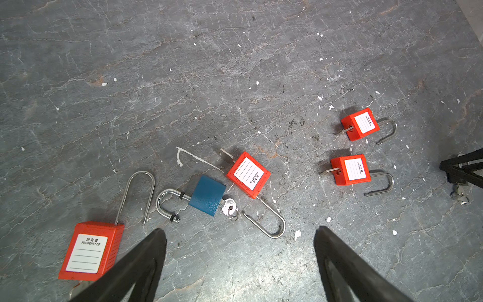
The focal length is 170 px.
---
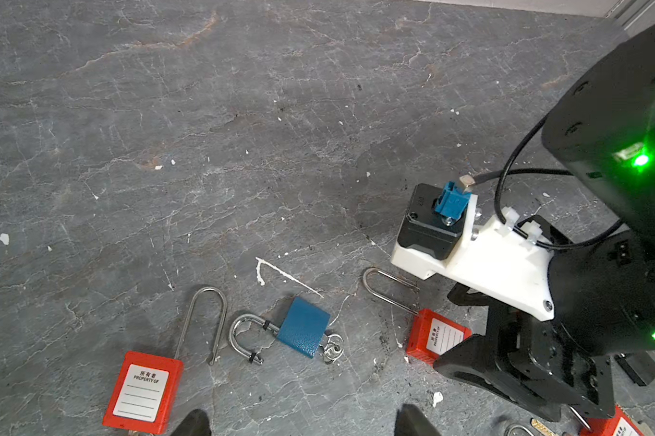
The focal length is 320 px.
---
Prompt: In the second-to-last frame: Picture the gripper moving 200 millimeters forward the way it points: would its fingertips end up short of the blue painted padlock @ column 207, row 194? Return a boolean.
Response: False

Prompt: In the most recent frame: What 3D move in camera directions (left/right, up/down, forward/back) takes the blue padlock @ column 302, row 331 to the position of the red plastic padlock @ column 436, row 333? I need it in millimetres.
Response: 118 to the right / 7 down / 18 forward

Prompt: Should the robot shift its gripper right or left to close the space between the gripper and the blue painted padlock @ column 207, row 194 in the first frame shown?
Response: left

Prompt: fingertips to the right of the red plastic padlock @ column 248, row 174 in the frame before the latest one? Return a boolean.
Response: False

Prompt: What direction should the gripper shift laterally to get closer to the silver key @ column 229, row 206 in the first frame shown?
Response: left

